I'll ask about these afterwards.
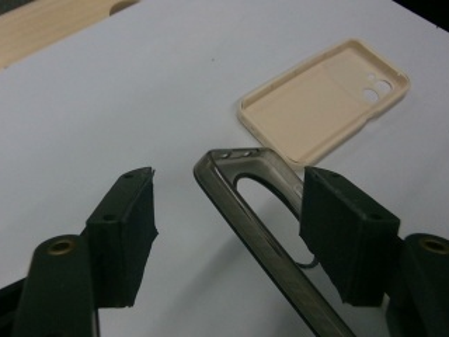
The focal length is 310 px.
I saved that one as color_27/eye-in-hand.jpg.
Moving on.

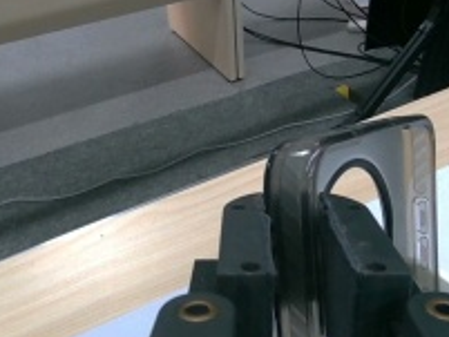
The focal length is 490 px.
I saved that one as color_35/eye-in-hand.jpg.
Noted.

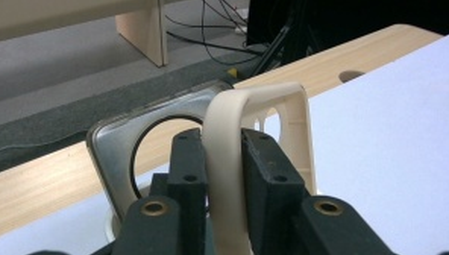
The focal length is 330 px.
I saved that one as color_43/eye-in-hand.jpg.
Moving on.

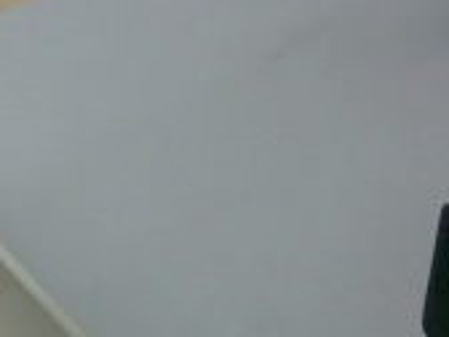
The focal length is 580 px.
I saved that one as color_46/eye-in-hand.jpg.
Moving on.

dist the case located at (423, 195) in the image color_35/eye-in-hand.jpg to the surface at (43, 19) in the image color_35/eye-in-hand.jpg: 1429 millimetres
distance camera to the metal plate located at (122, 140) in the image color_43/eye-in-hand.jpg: 151 millimetres
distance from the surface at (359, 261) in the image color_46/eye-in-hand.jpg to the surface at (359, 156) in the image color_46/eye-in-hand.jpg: 71 millimetres
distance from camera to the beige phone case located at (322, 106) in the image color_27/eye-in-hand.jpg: 291 millimetres
